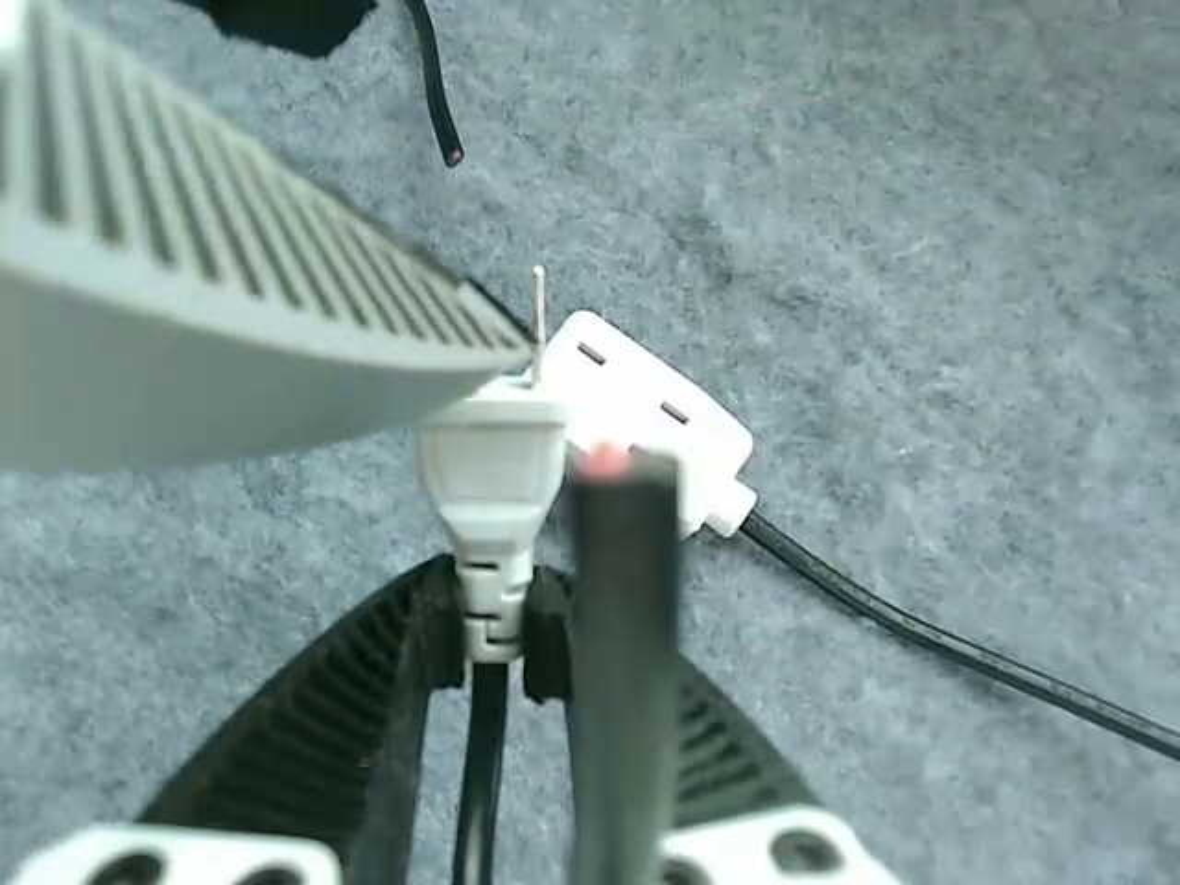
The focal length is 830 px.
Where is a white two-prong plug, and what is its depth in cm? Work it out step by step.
Pixel: (493, 447)
Edges: (419, 465), (563, 465)
Size in pixels = 563 - 419 = 144 px
Real size ≈ 2.0 cm
Distance = focal length * real size / size in pixels = 830 * 2.0 / 144 = 11.5 cm
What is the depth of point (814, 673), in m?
0.19
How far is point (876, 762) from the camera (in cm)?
18.0
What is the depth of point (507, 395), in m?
0.12
